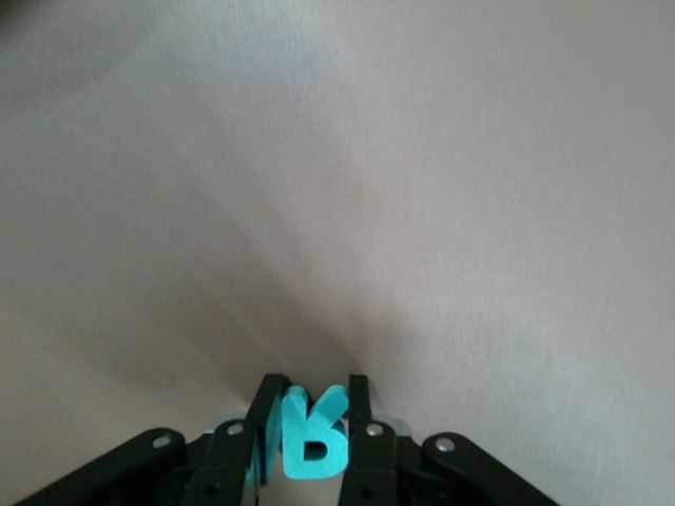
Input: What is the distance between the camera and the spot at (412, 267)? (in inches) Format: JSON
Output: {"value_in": 6.0}
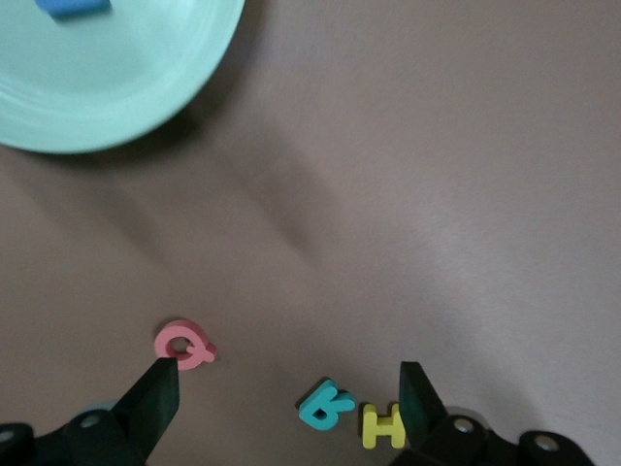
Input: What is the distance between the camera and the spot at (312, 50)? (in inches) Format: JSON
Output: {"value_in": 7.8}
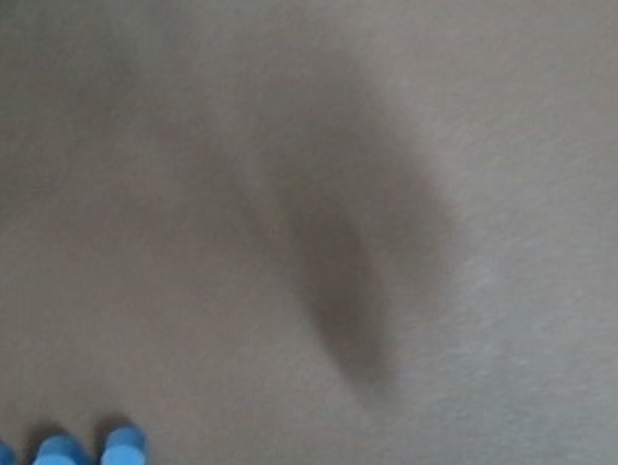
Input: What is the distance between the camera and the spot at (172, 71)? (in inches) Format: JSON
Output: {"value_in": 6.6}
